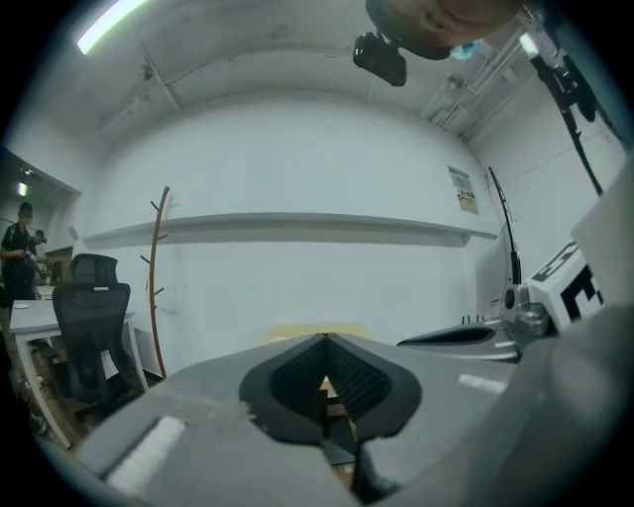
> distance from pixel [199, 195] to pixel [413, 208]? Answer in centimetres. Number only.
158.9
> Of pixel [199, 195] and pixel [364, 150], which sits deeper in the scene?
pixel [364, 150]
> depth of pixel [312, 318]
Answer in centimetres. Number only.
97.2
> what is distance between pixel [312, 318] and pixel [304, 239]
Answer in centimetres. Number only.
55.1
